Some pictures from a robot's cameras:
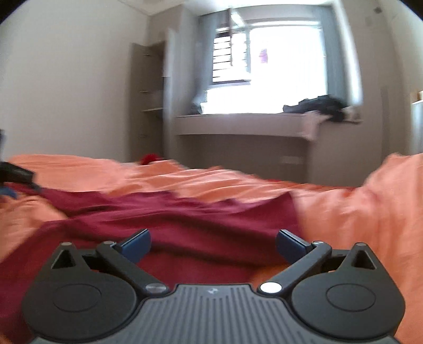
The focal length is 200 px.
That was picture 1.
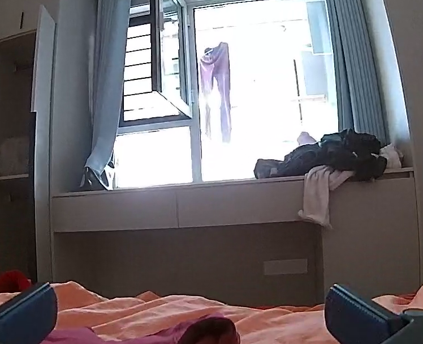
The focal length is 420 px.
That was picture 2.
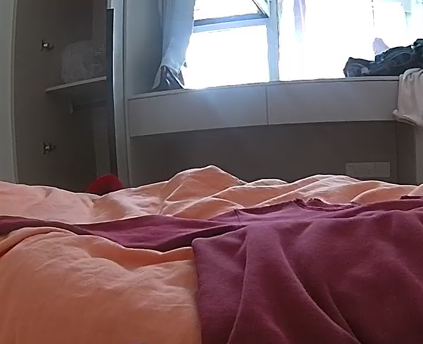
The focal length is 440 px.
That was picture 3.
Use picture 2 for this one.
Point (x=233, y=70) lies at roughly 2.97 metres from the camera.
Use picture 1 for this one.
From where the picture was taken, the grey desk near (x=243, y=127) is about 1.73 metres away.
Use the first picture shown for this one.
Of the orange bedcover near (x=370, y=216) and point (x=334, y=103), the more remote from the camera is point (x=334, y=103).
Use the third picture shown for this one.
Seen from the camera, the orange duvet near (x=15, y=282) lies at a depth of 0.35 metres.
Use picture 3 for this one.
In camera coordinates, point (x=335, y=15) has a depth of 2.72 metres.
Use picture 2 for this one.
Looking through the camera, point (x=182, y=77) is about 2.69 metres away.
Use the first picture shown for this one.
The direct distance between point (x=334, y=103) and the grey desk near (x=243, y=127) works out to 0.88 metres.
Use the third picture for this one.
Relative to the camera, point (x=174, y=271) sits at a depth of 0.34 metres.
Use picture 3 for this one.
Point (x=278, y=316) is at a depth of 0.25 metres.
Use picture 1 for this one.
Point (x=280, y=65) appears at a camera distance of 2.17 metres.
